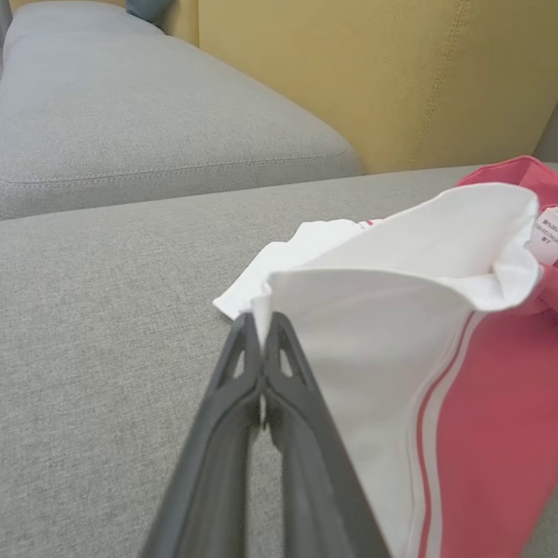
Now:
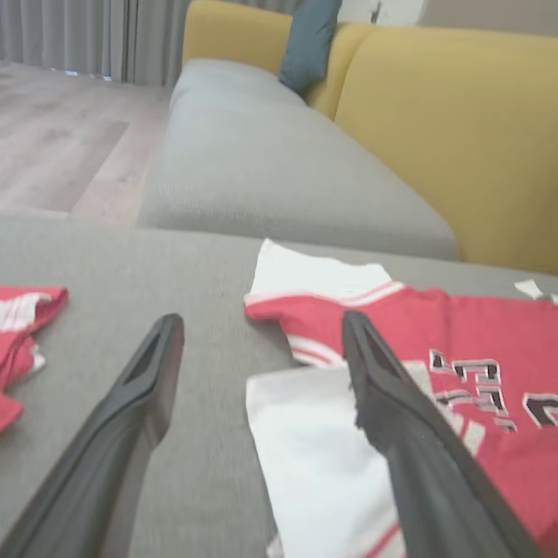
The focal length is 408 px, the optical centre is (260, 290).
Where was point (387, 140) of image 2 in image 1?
[258, 56]
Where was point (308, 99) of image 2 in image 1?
[165, 26]
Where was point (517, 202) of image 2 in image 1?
[407, 94]
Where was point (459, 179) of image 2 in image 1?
[342, 82]
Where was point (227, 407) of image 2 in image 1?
[81, 488]
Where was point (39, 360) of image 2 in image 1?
out of view
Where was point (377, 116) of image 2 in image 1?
[242, 30]
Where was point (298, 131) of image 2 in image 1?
[156, 64]
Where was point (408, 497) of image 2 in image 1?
on the gripper
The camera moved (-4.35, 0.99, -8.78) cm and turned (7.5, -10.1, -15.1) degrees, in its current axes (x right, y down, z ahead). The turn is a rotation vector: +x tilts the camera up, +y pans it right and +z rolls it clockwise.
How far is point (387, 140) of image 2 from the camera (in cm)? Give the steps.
Same point in image 1: (258, 56)
Lens distortion: small
With the camera's turn undone = (258, 56) rotated by (-7.5, 10.1, 15.1) degrees = (380, 133)
Disparity in x = 380 - 387 = -7 px, too small to triangulate
Estimated depth: about 112.0 cm
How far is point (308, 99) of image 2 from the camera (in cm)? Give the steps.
Same point in image 1: (165, 26)
Lens distortion: small
With the camera's turn undone = (165, 26) rotated by (-7.5, 10.1, 15.1) degrees = (301, 93)
Disparity in x = 301 - 308 = -7 px, too small to triangulate
Estimated depth: about 182.6 cm
